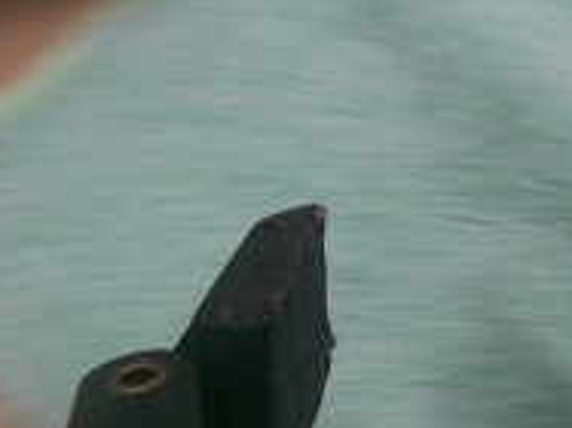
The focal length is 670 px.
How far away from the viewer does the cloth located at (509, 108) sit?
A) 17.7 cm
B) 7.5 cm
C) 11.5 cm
A
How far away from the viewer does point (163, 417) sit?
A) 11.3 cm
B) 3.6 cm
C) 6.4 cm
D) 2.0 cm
C
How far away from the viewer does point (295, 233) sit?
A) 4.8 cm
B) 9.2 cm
B
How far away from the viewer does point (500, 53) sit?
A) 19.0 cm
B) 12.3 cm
A
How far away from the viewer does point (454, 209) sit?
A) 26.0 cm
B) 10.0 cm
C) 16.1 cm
C
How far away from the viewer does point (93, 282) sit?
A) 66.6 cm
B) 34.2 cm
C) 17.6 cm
C
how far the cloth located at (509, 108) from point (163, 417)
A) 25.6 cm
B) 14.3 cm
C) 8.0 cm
B
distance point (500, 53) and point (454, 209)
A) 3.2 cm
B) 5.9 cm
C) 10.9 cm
B
